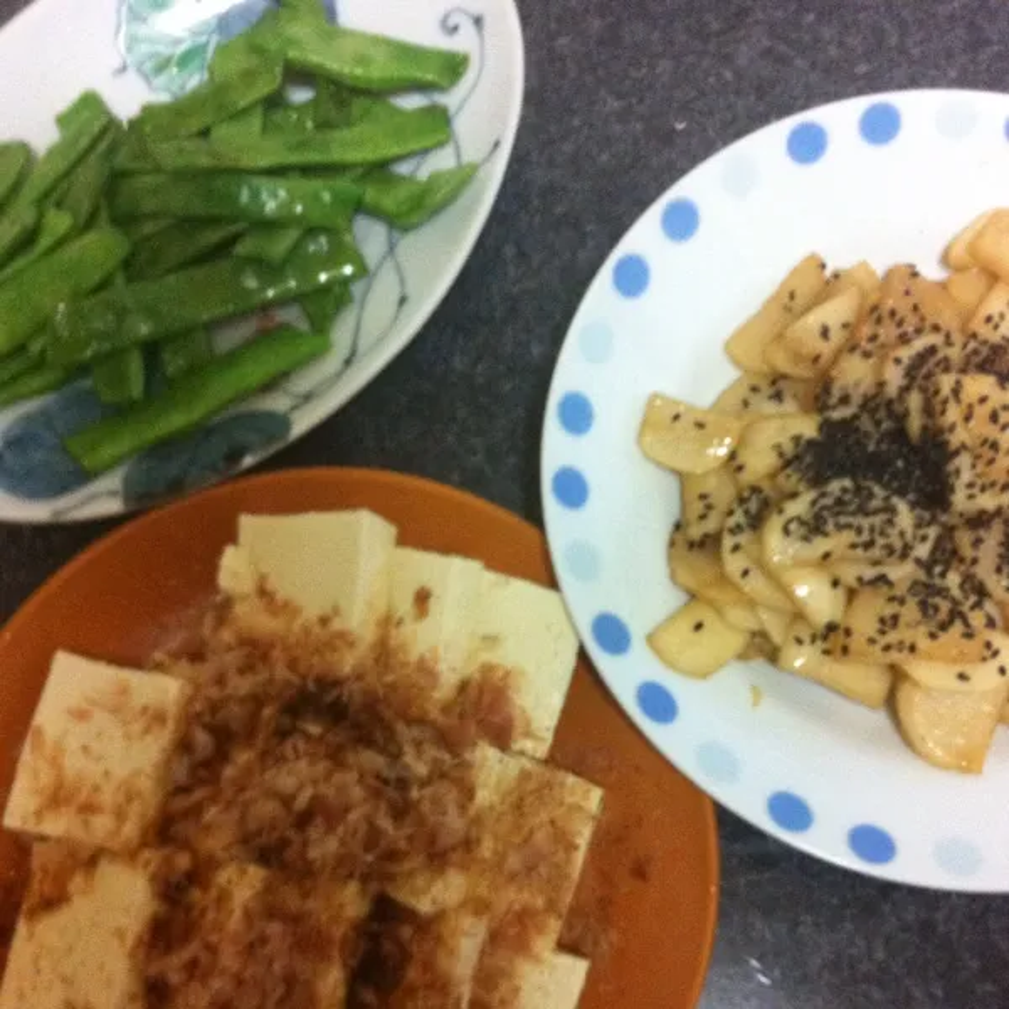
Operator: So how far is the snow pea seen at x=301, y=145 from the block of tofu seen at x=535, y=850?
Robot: As the crow flies, the snow pea seen at x=301, y=145 to the block of tofu seen at x=535, y=850 is 0.180m.
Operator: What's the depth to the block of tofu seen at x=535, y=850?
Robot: The distance between the lens and the block of tofu seen at x=535, y=850 is 0.348m.
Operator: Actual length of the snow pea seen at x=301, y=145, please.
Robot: A ruler laid along the snow pea seen at x=301, y=145 would read about 0.082m.
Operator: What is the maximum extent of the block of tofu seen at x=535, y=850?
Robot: The maximum extent of the block of tofu seen at x=535, y=850 is roughly 0.045m.
